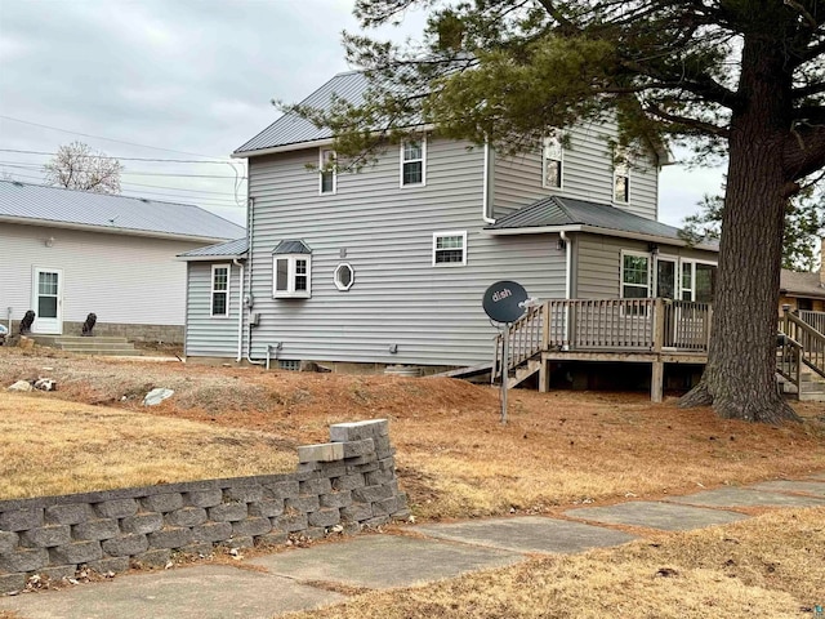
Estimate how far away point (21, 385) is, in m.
13.734
